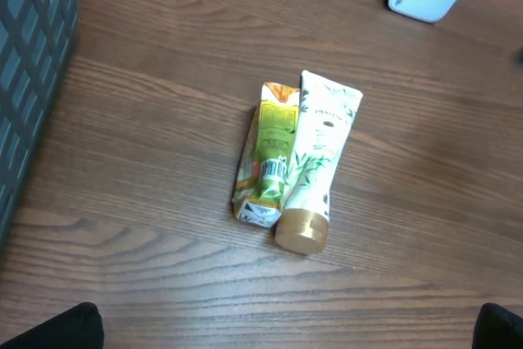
Give the depth of the green packet relative to the camera. (in cm) Answer: 31.0 centimetres
In the photo, does the green packet appear to the left of the hand? Answer: yes
